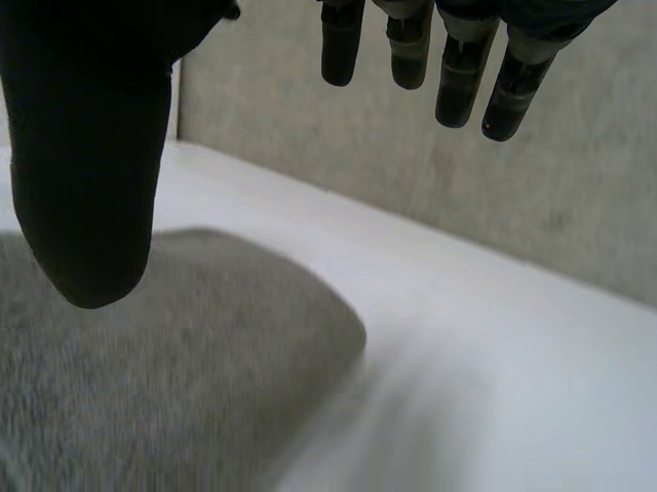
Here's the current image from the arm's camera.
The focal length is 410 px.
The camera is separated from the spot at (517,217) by 589 millimetres.
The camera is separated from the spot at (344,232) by 594 millimetres.
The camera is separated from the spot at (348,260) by 511 millimetres.
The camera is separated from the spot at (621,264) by 534 millimetres.
